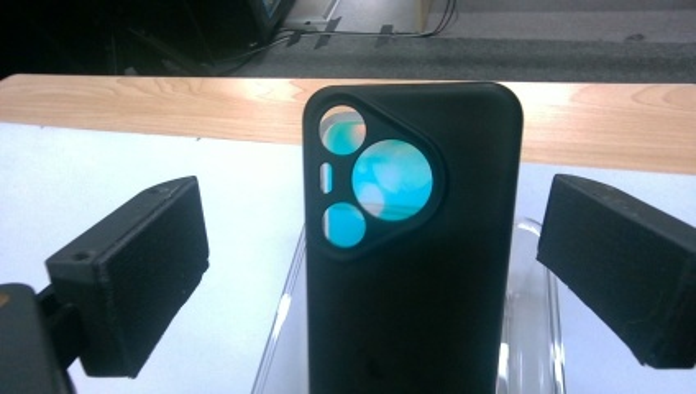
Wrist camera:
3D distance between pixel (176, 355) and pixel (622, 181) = 11.7 in
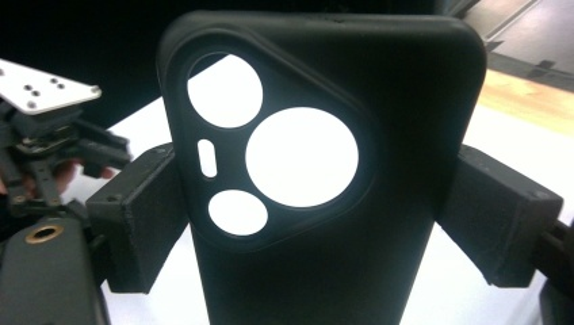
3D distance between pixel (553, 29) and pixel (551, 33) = 1.6 in
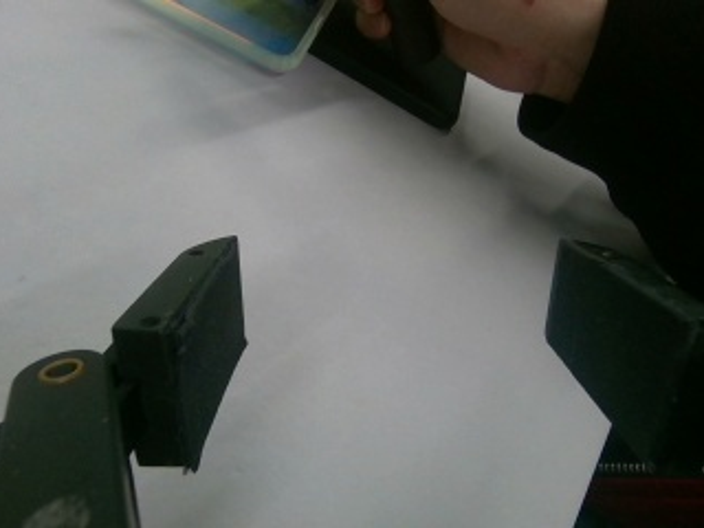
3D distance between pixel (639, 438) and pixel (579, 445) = 5.6 in
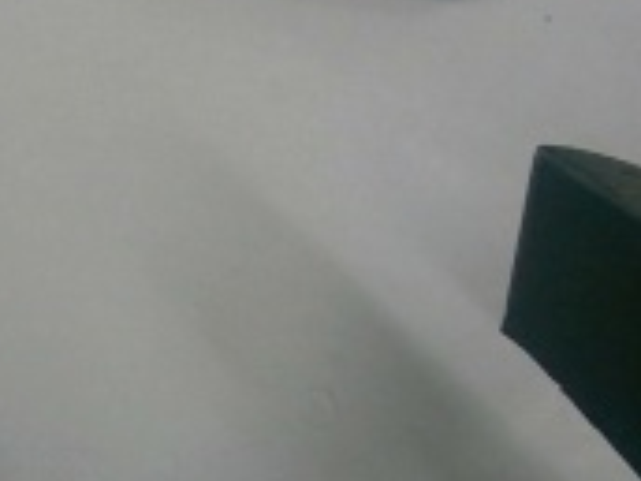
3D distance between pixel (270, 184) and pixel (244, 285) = 0.9 in
